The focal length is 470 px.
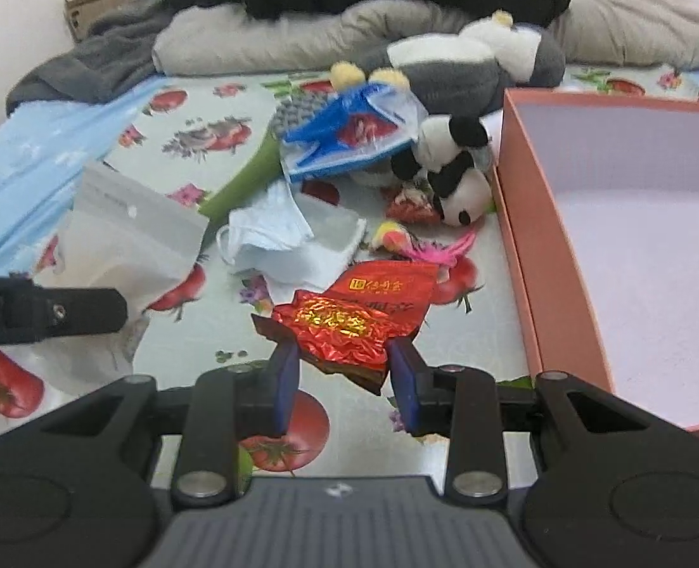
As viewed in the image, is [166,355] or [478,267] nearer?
[166,355]

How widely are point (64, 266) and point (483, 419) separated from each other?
0.632ft

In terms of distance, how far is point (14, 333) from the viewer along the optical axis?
0.353ft

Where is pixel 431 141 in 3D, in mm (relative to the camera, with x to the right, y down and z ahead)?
(76, -132, 418)

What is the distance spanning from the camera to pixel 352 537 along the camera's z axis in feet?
0.17

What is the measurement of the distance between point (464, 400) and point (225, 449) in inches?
1.78

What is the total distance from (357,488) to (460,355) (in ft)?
1.04

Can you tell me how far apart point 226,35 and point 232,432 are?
2.783ft

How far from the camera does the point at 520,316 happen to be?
374 millimetres

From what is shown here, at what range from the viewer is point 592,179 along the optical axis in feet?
1.51

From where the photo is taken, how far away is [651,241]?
410 millimetres

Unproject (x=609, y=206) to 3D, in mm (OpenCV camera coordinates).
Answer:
(282, -78, 450)

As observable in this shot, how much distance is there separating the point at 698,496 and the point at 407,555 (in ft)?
0.14

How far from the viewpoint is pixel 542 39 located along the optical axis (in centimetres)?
53.5

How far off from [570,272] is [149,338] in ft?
1.13

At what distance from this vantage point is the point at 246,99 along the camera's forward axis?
664 mm

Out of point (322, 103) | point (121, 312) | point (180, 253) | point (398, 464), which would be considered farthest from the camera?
point (322, 103)

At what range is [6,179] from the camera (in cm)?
60.2

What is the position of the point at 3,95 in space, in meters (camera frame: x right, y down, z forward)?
(-1.252, -0.643, 1.253)

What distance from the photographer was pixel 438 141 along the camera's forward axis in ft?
1.36

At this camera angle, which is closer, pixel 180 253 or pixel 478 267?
pixel 180 253

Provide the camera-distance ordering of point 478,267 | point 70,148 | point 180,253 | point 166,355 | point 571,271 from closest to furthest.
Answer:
point 180,253 → point 571,271 → point 166,355 → point 478,267 → point 70,148

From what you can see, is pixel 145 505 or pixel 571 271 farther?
pixel 571 271
